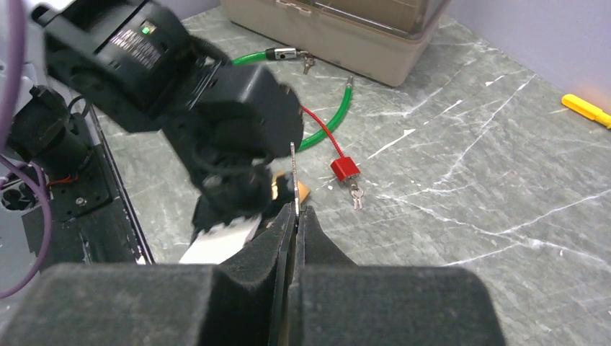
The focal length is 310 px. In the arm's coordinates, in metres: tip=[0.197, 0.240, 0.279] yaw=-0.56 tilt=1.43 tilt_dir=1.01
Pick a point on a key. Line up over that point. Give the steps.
Key: pixel (357, 192)
Going straight down, the gripper lands at: (314, 304)
Error right in the image ≈ 0.064 m
Error up in the image ≈ 0.151 m
Image right, in the arm's axes = (cos(yaw), sin(yaw)) = (cos(-0.56), sin(-0.56)) = (0.847, -0.531)
Image up, in the arm's axes = (-sin(yaw), cos(yaw)) = (0.531, 0.847)
Move = error right * image right + error up * image up = 0.064 * (0.847, -0.531) + 0.151 * (0.531, 0.847) = (0.134, 0.094) m
Target = tip + move = (0.197, 0.240) + (0.134, 0.094) = (0.331, 0.334) m
Length of the move = sqrt(0.134^2 + 0.094^2) = 0.164 m
Lined up to begin with (within 0.02 m)? 0.164 >= 0.02, so no
